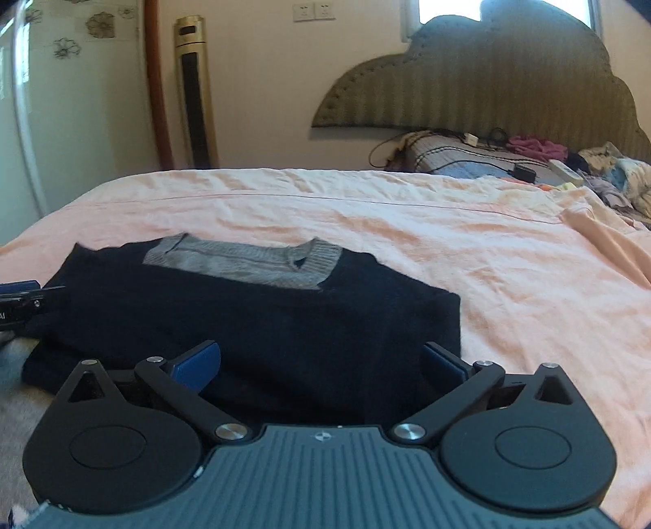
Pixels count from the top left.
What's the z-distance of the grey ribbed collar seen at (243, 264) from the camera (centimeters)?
Approximately 28.2 centimeters.
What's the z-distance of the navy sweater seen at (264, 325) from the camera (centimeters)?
Approximately 19.7 centimeters.
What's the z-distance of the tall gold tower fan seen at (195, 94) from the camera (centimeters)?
Approximately 94.0 centimeters.
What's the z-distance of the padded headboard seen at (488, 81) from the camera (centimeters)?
Approximately 93.6 centimeters.
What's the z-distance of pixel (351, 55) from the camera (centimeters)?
Approximately 99.5 centimeters.
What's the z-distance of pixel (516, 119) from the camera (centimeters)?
Approximately 99.9 centimeters.
